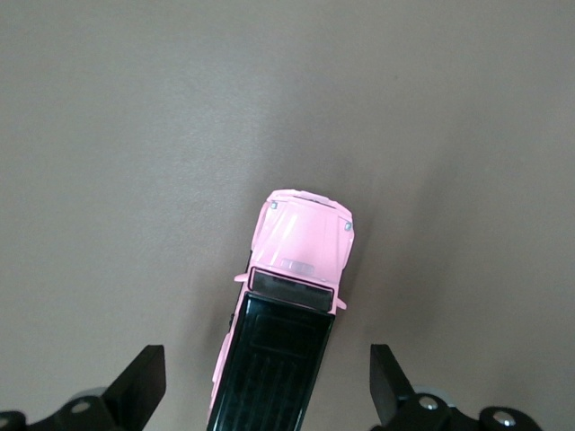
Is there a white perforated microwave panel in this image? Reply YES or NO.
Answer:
NO
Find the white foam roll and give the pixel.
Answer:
I'd need a view that shows the white foam roll, and this one doesn't.
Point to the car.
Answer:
(292,306)
